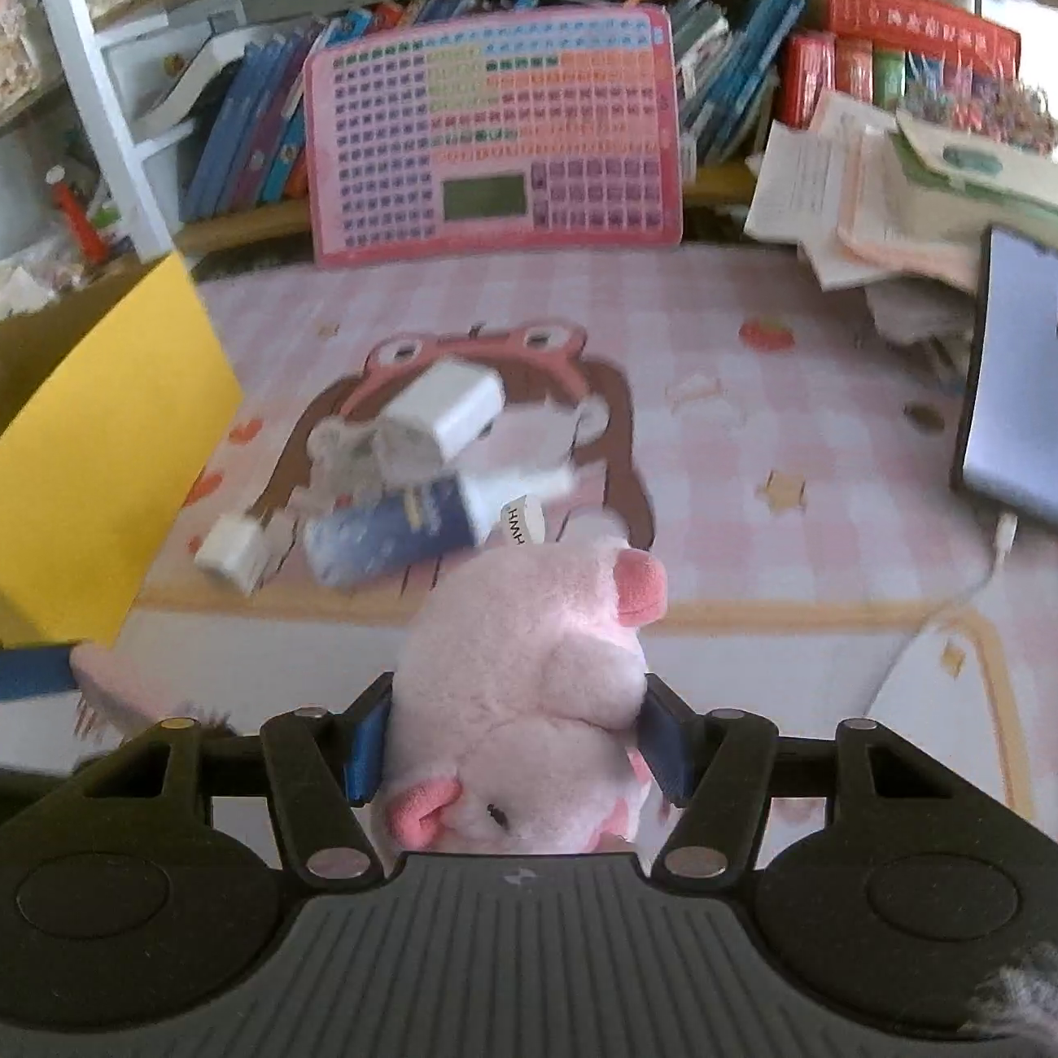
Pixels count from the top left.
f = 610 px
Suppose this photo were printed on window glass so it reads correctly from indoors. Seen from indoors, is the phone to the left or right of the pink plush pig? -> right
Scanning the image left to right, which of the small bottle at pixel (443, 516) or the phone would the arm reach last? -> the phone
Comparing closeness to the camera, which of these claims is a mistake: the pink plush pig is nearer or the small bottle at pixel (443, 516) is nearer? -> the small bottle is nearer
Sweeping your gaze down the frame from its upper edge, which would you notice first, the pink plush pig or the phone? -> the phone
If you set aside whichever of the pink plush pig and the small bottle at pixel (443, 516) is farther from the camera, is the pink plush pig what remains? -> yes
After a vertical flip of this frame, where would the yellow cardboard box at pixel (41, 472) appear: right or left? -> left
